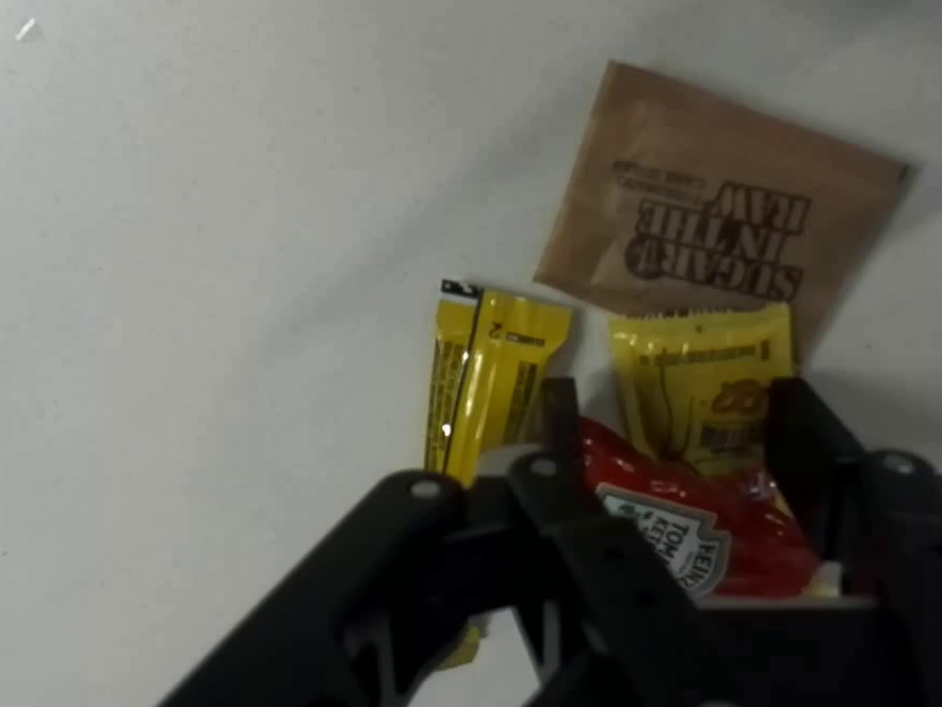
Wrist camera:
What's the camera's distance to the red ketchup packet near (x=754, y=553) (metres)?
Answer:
about 0.18 metres
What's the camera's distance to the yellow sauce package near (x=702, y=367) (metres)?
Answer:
about 0.17 metres
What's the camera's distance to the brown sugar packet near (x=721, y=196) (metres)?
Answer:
about 0.16 metres
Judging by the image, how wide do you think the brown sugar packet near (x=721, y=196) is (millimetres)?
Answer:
about 43 millimetres
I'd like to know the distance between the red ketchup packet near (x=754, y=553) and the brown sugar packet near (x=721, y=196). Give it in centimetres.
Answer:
about 8 centimetres
